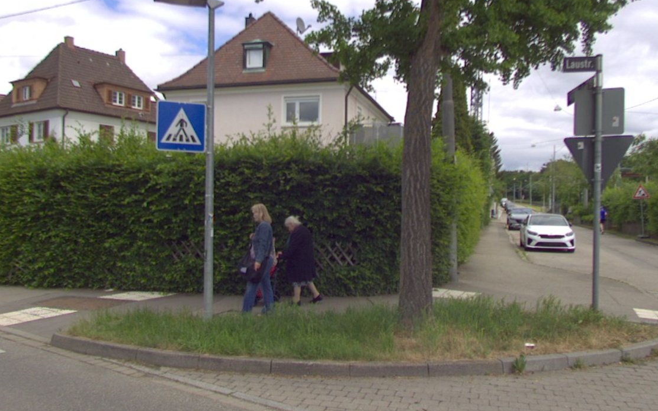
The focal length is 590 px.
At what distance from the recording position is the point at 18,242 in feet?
37.7

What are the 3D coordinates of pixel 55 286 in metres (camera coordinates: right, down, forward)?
(-5.35, 1.55, 11.36)

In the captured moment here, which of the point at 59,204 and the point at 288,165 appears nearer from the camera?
the point at 288,165

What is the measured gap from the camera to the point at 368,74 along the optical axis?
34.0 ft

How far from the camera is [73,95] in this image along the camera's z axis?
37349mm

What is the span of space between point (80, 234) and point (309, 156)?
4.66 metres

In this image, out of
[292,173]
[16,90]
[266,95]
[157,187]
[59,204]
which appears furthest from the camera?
[16,90]

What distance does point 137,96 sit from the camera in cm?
4117

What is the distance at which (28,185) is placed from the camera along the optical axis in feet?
37.4

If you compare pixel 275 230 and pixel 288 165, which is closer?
pixel 275 230

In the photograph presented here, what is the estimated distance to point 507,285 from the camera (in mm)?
11943

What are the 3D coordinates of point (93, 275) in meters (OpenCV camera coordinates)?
(-4.51, 1.30, 11.09)

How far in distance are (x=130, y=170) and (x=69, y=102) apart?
2923 cm

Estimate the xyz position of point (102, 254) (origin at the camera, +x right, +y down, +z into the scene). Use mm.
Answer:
(-4288, 908, 11012)

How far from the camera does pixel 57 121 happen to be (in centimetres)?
3555

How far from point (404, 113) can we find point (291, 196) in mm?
3603

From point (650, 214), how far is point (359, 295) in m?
27.3

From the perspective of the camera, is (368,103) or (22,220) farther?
(368,103)

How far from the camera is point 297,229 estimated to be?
945 cm

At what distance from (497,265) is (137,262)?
30.4 ft

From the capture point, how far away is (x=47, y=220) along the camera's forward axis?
11343 millimetres

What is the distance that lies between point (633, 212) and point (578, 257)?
17481 millimetres

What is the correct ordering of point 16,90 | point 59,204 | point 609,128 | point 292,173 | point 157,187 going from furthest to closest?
point 16,90 → point 59,204 → point 157,187 → point 292,173 → point 609,128
